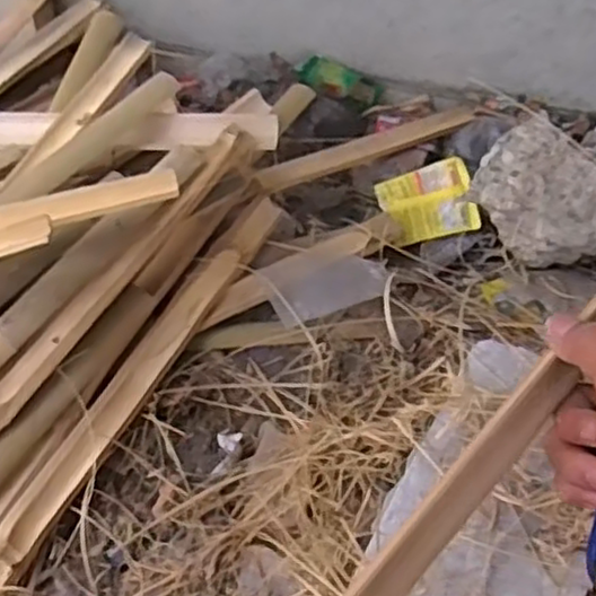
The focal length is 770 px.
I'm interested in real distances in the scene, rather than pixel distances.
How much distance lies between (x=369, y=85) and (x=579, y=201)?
1.136 feet

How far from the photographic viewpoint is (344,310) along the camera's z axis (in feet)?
3.088

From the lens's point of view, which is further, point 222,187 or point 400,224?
point 400,224

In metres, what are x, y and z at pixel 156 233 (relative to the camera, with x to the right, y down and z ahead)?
(-0.149, -0.064, 0.830)

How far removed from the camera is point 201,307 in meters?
0.876

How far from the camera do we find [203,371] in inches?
34.97

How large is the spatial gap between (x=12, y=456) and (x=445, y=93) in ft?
2.518

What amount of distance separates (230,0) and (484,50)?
344 millimetres

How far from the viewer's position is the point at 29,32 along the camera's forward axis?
1049 millimetres

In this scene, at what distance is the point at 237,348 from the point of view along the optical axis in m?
0.898

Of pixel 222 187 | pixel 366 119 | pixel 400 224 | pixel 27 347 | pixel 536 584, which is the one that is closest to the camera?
pixel 536 584

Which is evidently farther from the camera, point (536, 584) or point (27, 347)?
point (27, 347)

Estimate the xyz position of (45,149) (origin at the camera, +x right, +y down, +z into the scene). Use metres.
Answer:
(-0.277, -0.157, 0.879)

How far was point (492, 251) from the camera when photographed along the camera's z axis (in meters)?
1.025

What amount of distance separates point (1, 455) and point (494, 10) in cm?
79.8

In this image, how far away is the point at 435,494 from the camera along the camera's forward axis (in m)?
0.325

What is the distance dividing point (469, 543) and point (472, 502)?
0.377 m

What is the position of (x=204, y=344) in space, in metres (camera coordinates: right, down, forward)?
(-0.108, 0.058, 0.897)

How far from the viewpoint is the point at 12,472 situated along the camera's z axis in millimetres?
740

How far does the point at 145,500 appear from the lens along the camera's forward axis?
0.793 meters

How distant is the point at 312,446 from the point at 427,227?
0.367 metres

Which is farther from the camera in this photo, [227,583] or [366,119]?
[366,119]

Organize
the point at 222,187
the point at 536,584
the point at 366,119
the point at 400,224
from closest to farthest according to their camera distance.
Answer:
the point at 536,584 < the point at 222,187 < the point at 400,224 < the point at 366,119
